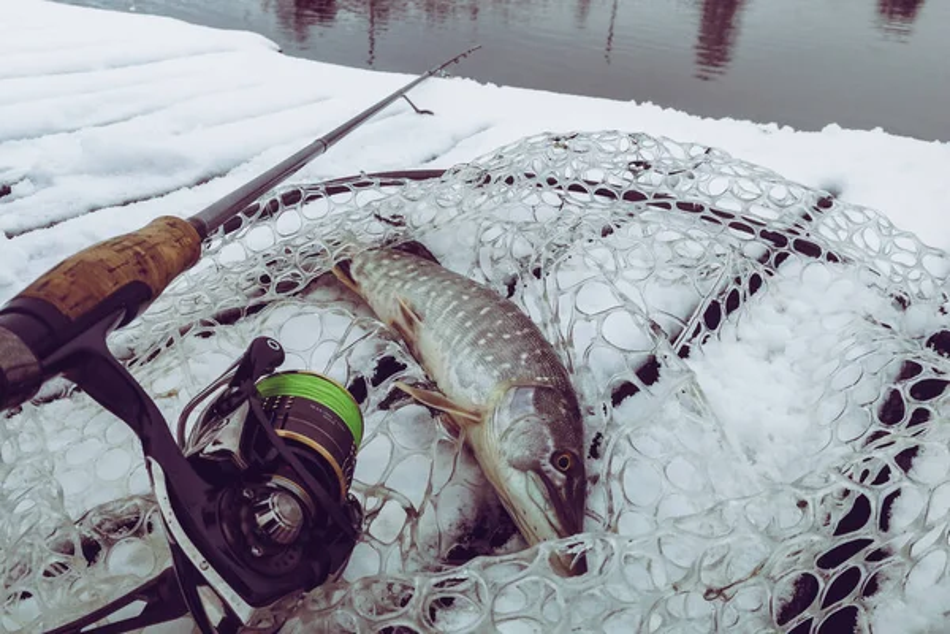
Q1. Next, the distance between the reel spool at (276, 485) and the cork rod handle at (119, 267). [centimeters] Roughly is fine.
A1. ~11cm

Q2. the cork rod handle at (119, 267), width
[centimeters] Roughly is fine.
A2. ~3cm

Q3. please estimate depth for the green fishing line at (317, 395)
[centimeters] Roughly is fine.
A3. ~40cm

Q4. Compute the real length of the green fishing line at (317, 395). [centimeters] Roughly is fine.
A4. ~4cm

